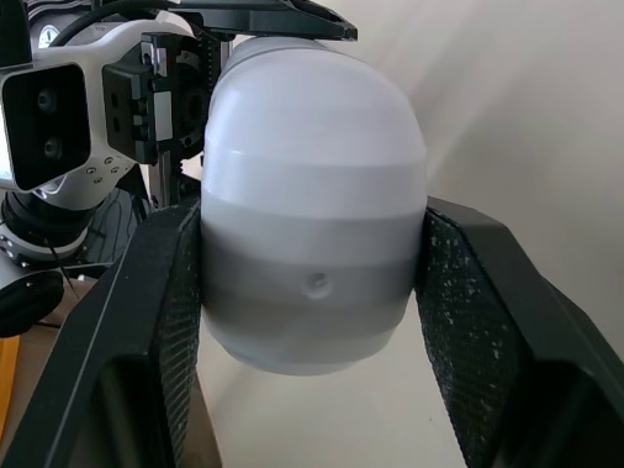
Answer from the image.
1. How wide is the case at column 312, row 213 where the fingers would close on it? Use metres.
Roughly 0.039 metres
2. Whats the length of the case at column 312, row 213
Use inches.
Roughly 2.4 inches
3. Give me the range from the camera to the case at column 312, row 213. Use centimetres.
Roughly 7.8 centimetres
